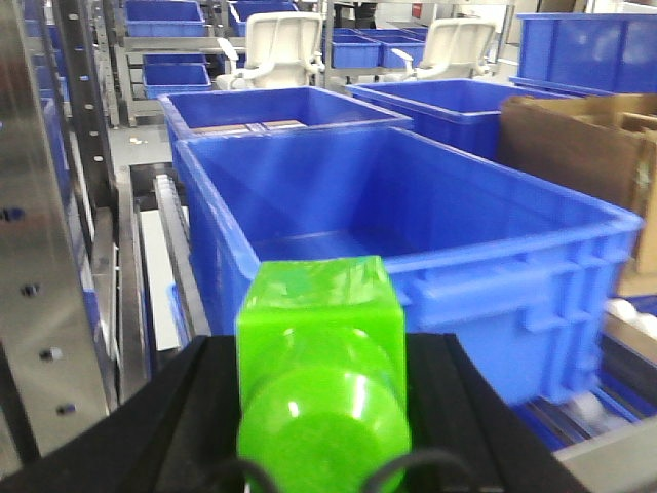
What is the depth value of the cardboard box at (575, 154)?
657 millimeters

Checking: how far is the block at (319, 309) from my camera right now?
98 millimeters

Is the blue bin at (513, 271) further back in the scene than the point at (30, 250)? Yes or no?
Yes

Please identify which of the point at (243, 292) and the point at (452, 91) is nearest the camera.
The point at (243, 292)

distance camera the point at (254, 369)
94 millimeters

